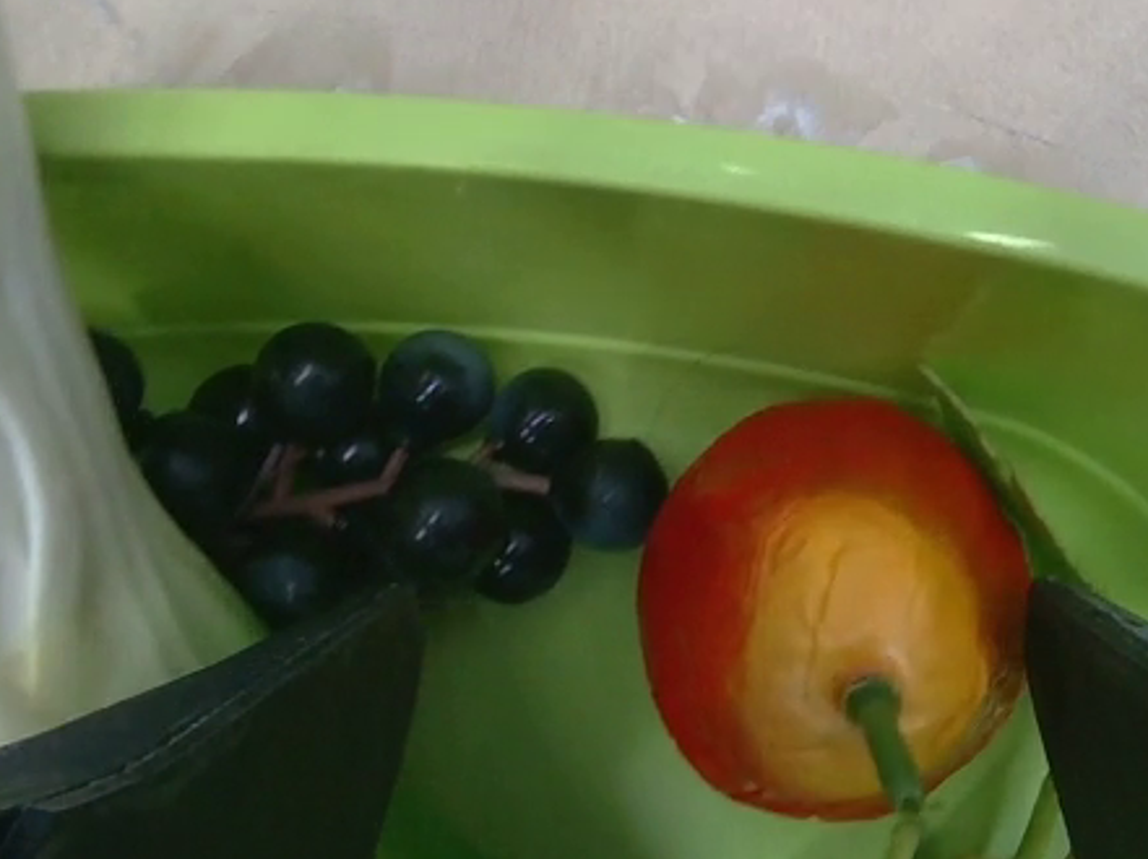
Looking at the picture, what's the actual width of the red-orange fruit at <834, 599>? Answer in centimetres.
4.8 centimetres
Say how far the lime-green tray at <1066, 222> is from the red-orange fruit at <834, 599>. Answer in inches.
1.9 inches
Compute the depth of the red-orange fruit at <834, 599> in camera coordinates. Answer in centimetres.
12.2 centimetres
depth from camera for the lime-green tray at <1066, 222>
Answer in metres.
0.120 metres
